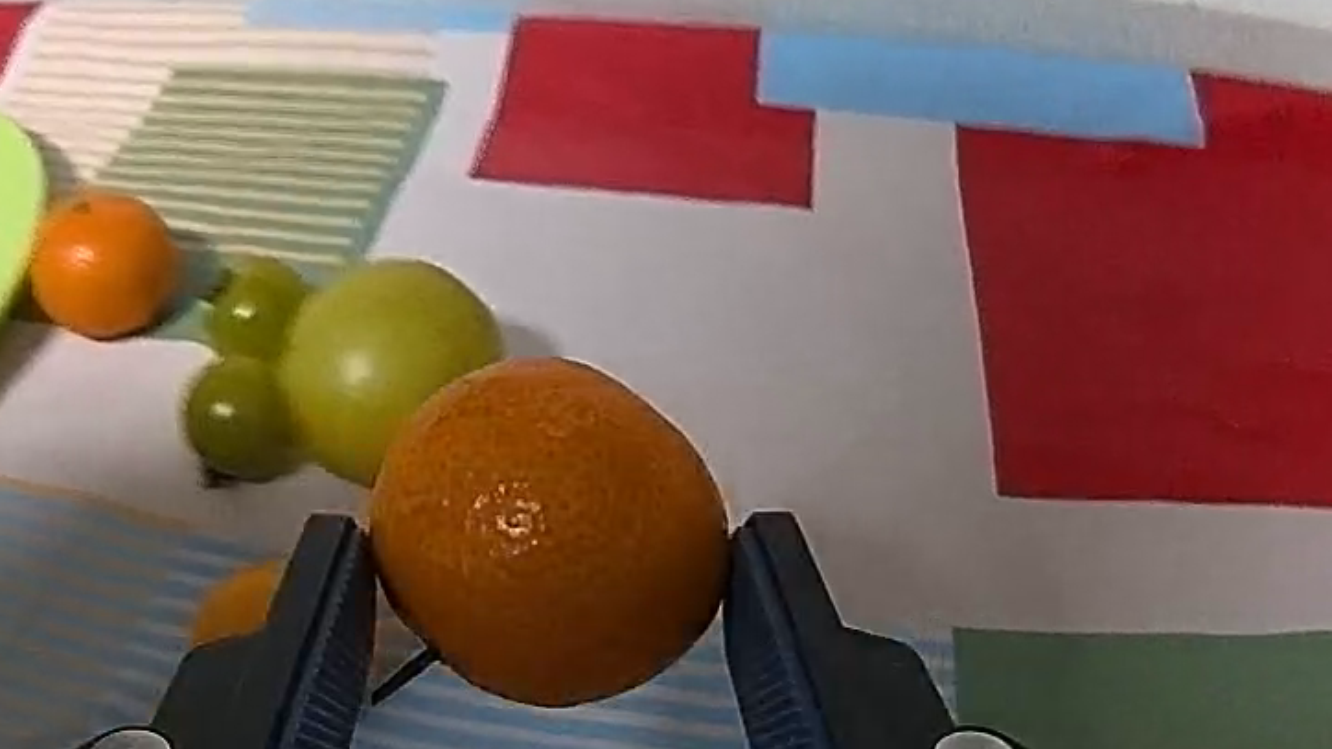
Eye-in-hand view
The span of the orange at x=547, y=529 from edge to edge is 4 cm.
